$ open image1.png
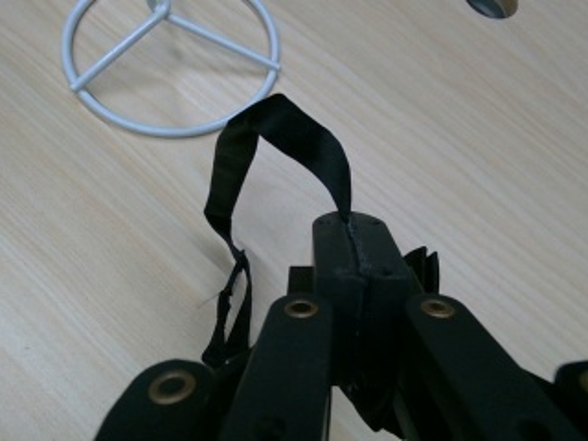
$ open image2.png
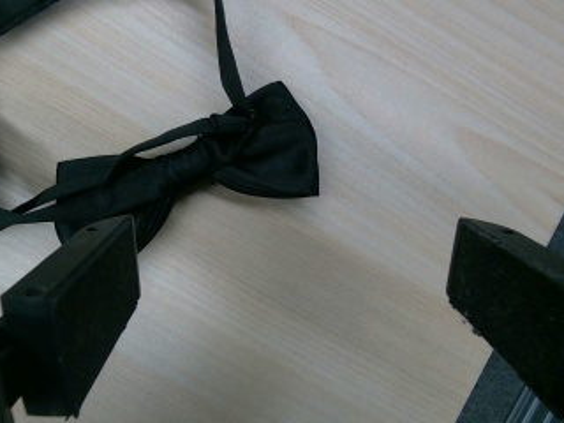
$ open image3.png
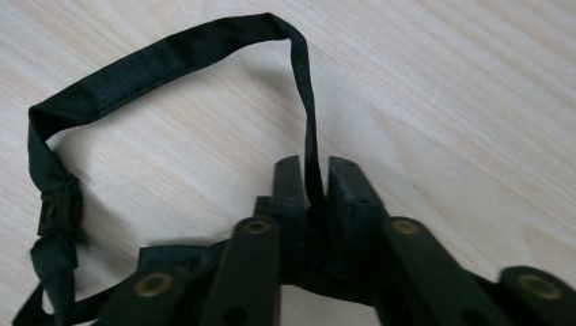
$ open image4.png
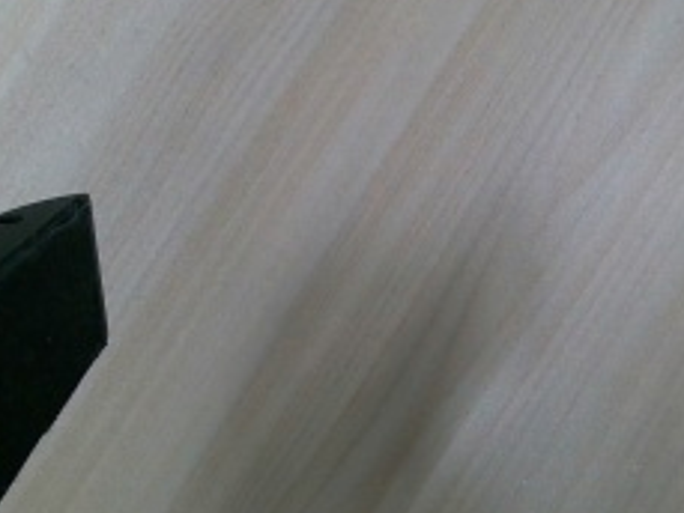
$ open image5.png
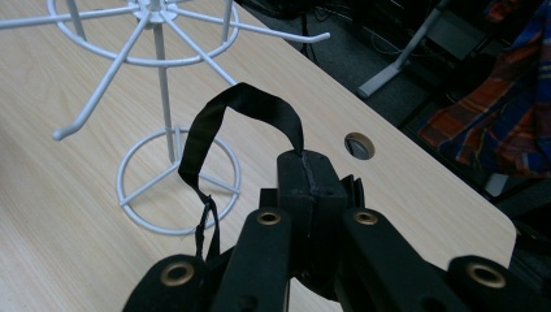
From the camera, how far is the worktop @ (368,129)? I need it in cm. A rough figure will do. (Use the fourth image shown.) I'd say 15cm.
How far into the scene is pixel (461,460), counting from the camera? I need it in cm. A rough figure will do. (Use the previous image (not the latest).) Looks like 15cm.
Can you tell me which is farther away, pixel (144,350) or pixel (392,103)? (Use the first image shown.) Probably pixel (392,103).
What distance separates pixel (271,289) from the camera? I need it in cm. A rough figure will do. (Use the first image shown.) It's roughly 22cm from the lens.
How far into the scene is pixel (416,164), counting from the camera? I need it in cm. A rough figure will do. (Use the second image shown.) I'd estimate 17cm.
